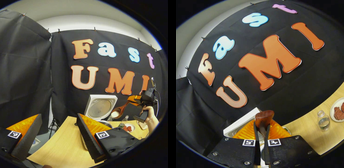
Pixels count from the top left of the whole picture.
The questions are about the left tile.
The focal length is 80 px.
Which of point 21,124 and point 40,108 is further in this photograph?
point 40,108

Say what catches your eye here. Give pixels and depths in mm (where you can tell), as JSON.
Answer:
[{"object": "tilted wooden spoon", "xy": [120, 110], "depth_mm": 409}, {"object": "table", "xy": [61, 147]}, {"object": "open rice cooker", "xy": [99, 109], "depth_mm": 526}]

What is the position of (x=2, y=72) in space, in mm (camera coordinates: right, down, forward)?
(-490, -91, 248)

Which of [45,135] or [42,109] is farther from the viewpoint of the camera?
[45,135]

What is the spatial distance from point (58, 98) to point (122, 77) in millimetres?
883

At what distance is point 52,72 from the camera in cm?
91.3

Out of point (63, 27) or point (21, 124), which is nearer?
point (21, 124)

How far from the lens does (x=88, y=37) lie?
32.61 inches

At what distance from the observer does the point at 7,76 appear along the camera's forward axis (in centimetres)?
29.2

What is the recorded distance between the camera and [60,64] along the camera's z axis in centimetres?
91.5

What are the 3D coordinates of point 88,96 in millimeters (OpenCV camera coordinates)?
(59, 166, 882)

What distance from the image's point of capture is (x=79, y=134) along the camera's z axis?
53.0 centimetres

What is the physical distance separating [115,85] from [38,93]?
0.862 m

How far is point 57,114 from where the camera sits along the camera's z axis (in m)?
0.987

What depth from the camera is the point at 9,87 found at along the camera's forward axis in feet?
1.023

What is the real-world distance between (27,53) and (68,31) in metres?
0.764

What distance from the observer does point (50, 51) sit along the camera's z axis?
0.862m

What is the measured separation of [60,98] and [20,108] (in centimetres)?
58.9
